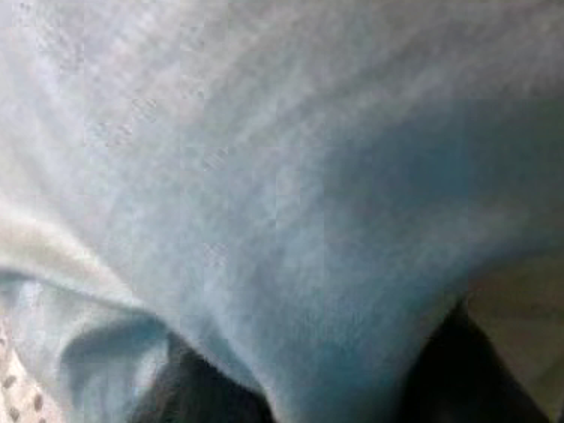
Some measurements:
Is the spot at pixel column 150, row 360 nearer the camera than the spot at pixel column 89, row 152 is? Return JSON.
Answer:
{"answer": false}
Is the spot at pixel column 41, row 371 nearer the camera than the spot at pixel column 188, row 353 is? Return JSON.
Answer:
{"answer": false}
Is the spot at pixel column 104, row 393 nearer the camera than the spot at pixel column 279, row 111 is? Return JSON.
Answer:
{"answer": false}
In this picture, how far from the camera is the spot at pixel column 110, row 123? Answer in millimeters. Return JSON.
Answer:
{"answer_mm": 62}
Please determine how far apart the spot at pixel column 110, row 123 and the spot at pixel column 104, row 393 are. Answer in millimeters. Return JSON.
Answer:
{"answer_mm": 56}
